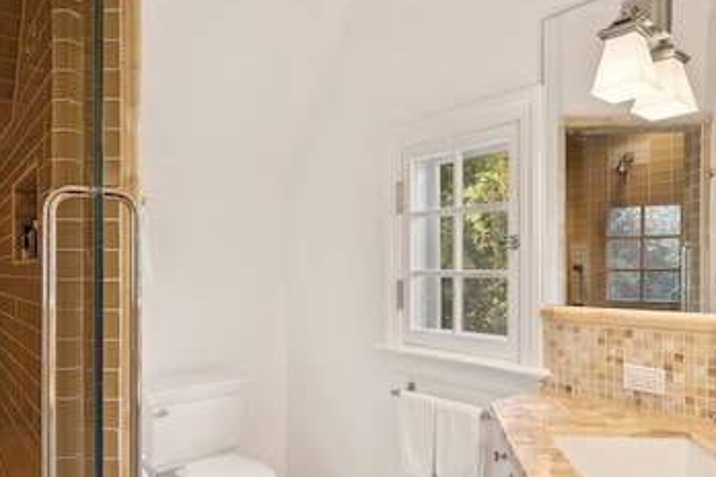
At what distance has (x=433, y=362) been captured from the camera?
2.08 m

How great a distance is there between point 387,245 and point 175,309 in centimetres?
114

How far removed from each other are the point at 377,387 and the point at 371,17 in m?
1.72

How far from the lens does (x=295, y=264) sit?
2.92 meters

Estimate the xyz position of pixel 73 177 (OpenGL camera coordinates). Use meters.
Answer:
(-0.69, 0.14, -1.31)

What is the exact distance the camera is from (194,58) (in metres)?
2.35

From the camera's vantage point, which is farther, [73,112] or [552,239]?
[552,239]

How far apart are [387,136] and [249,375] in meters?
1.49

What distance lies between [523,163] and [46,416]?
1.54 metres

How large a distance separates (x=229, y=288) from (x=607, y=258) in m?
1.93

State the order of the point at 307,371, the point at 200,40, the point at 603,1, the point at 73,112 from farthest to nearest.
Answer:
the point at 307,371 > the point at 200,40 > the point at 603,1 > the point at 73,112

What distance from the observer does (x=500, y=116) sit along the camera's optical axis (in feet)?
6.09

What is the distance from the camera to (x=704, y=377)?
1.29 m

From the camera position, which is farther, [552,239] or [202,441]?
[202,441]

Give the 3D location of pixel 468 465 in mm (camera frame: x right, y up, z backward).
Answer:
(414, -848, -1807)

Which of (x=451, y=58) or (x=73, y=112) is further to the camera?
(x=451, y=58)

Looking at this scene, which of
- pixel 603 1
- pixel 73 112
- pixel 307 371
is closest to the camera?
pixel 73 112

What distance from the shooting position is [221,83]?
8.11ft

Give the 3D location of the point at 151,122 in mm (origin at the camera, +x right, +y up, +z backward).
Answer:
(-917, 510, -2408)

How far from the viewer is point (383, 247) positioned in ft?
7.64

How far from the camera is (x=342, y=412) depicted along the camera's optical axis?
2530 millimetres

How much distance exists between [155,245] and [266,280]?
2.07 ft

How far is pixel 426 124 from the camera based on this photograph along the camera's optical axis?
2145 mm
